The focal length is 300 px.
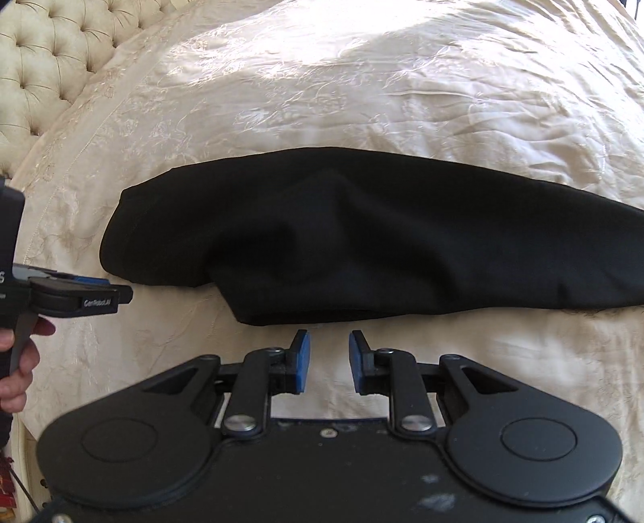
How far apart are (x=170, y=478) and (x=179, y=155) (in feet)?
1.348

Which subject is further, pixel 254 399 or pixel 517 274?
pixel 517 274

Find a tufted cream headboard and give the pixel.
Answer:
[52, 56]

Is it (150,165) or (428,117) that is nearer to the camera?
(428,117)

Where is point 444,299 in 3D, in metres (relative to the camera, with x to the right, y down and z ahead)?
(0.082, 0.031, 0.206)

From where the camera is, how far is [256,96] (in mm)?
379

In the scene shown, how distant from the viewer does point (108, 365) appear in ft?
0.788

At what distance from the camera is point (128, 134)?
1.395ft

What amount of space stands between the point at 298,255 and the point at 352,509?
20.8cm

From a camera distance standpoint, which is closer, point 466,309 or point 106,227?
point 466,309

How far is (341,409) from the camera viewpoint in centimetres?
19.1

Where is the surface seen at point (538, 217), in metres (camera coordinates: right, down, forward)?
(0.182, -0.035, 0.214)

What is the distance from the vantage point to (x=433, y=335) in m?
0.202

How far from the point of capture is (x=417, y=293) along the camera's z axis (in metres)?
0.211

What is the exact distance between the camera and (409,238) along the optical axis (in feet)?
0.737

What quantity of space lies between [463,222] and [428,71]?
0.833 ft

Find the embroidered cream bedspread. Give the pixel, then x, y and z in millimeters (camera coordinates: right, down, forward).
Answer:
(382,89), at (63, -215, 328)

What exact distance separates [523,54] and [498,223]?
38.5 cm

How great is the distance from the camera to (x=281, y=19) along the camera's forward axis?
0.565 meters
